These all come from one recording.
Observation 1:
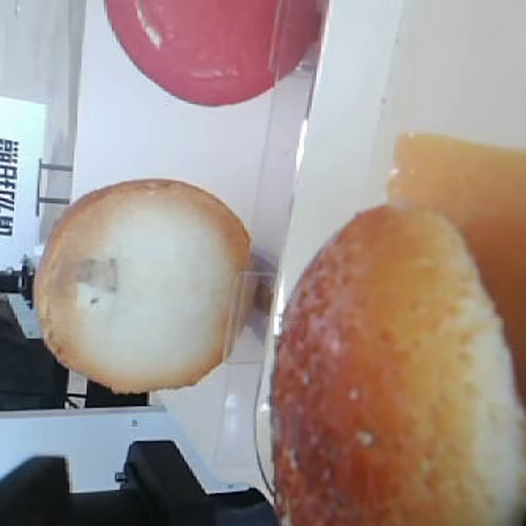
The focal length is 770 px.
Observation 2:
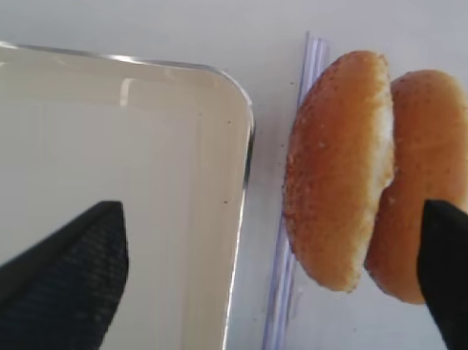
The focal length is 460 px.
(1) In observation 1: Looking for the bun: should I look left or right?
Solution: left
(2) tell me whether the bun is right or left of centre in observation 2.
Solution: right
